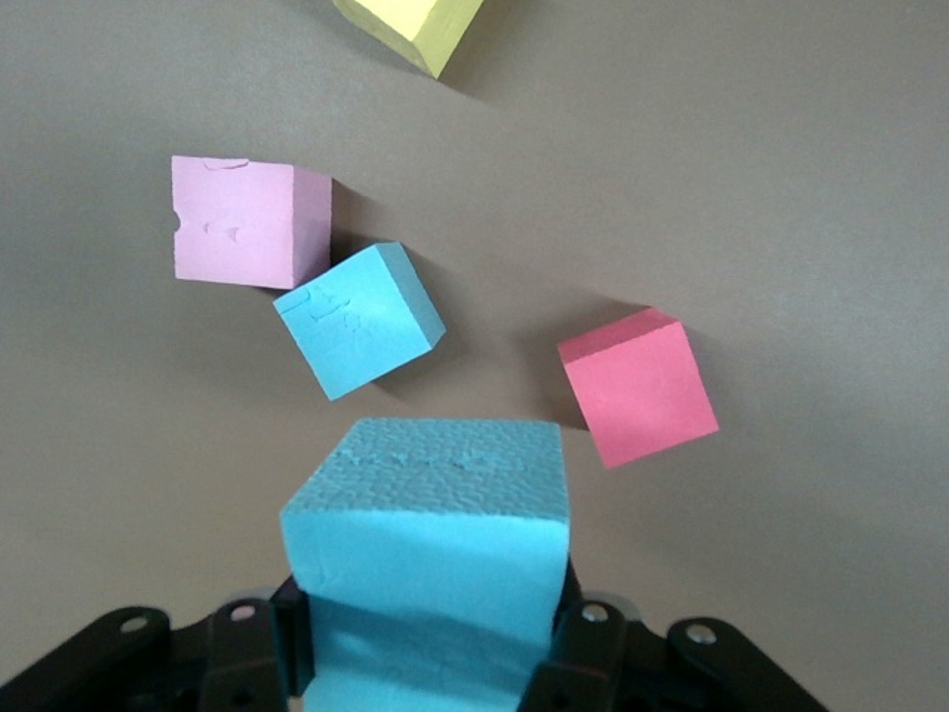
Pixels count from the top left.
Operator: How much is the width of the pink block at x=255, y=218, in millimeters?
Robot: approx. 76mm
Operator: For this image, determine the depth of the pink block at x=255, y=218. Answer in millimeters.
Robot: approx. 279mm
